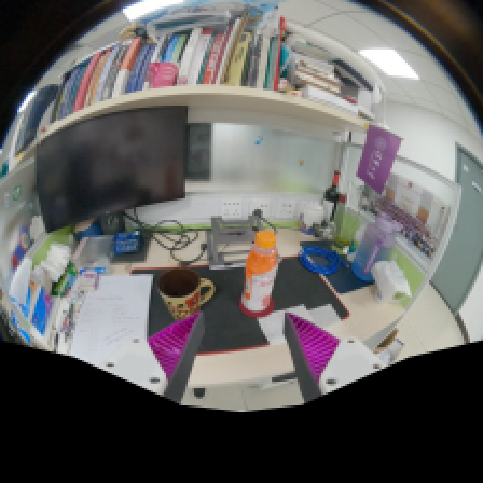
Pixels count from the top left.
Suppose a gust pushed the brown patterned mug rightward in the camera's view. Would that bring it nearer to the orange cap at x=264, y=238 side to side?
Yes

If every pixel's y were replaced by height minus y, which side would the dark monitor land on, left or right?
Left

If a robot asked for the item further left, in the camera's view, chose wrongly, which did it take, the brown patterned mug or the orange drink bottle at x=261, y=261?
The orange drink bottle

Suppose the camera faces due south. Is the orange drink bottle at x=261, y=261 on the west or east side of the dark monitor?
West

